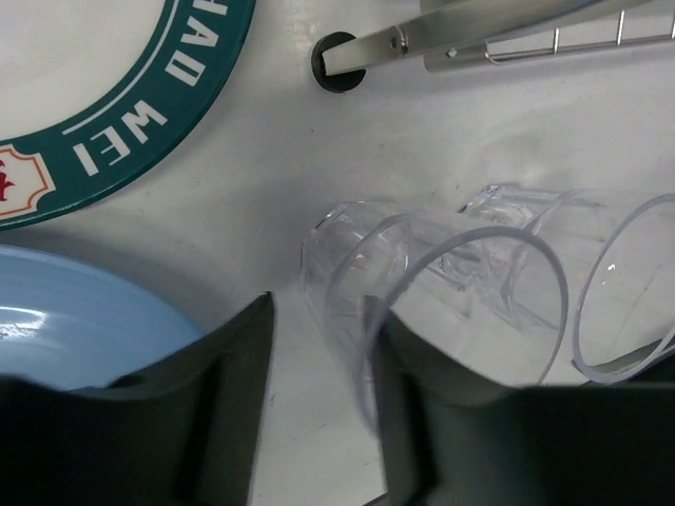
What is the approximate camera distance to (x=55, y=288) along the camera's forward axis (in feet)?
0.486

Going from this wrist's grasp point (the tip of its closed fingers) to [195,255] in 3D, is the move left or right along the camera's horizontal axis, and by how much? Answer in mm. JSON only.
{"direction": "left", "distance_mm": 54}

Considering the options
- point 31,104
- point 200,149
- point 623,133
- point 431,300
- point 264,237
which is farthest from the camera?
point 623,133

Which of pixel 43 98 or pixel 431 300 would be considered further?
pixel 431 300

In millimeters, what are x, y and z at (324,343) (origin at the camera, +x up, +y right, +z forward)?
(-46, -6, 219)

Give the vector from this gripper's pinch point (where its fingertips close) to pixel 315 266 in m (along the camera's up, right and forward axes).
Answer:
(0.013, -0.004, 0.049)

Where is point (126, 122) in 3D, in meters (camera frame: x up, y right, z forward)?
(0.045, -0.072, 0.140)

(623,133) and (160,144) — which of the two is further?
(623,133)

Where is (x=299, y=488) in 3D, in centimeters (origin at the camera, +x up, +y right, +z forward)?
(-13.7, -2.2, 24.1)

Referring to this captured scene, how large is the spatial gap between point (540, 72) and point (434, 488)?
0.235 metres

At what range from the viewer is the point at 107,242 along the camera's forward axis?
16.1 cm

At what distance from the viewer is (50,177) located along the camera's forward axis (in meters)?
0.133

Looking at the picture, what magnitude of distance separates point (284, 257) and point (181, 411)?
5.27 inches

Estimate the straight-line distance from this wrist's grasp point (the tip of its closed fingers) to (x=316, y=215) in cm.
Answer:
5.9

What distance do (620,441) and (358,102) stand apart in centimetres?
17.7

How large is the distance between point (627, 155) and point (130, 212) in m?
0.307

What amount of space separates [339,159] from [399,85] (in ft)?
0.148

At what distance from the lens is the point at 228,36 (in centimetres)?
14.0

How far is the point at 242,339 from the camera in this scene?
0.101 meters

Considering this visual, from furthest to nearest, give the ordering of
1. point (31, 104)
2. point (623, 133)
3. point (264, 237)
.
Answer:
point (623, 133), point (264, 237), point (31, 104)

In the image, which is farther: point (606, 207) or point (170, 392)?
point (606, 207)

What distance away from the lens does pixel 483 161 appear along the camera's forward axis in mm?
227

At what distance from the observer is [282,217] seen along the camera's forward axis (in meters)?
0.188

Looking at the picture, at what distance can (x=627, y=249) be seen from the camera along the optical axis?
0.310m

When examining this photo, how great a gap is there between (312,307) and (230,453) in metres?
0.119

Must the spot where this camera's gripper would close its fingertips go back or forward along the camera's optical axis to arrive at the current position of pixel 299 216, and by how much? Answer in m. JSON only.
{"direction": "forward", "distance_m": 0.042}

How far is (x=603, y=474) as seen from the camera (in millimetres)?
30
